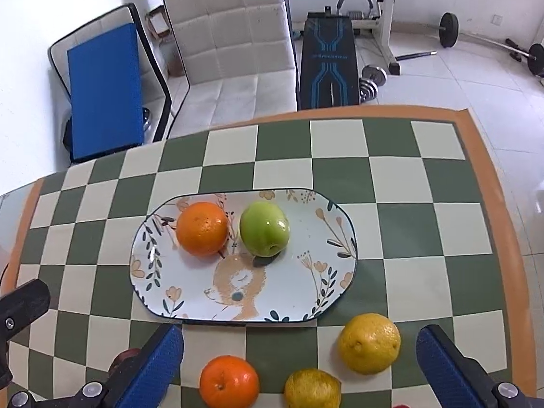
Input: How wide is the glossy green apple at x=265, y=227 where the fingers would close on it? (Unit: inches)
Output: 2.2 in
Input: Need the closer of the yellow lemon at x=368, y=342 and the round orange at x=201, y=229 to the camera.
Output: The yellow lemon
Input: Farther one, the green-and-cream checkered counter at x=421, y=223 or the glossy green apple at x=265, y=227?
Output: The green-and-cream checkered counter
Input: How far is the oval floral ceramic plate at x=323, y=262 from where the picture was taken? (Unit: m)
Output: 0.335 m
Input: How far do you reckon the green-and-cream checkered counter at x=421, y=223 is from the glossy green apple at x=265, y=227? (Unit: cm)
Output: 19.5 cm
